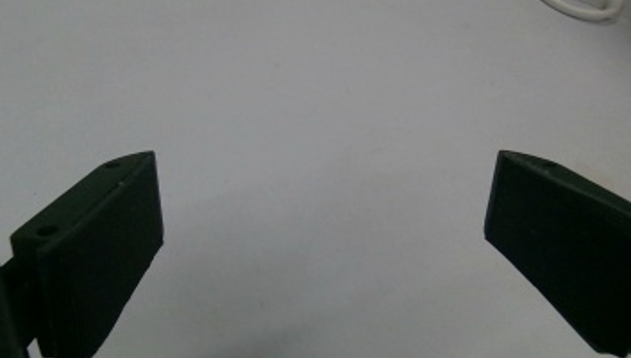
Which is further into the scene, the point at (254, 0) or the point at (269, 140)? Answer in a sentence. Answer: The farther one is the point at (254, 0).
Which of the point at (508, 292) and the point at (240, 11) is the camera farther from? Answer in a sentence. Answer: I'd go with the point at (240, 11).
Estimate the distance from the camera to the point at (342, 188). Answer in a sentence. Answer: That's 18.5 cm.
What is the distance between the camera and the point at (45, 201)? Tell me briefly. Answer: Close to 15.2 cm.
